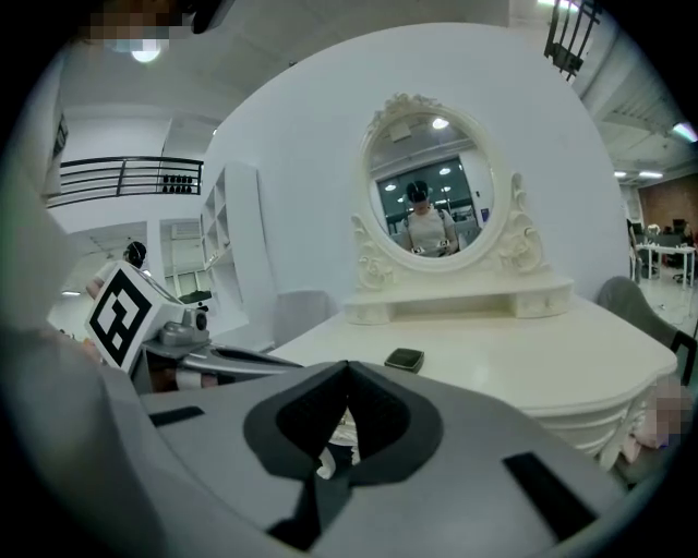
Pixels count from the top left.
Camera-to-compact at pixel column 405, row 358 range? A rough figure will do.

30 cm

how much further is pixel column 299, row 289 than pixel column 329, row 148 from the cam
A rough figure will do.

27 cm

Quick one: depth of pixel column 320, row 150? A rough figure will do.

72 cm

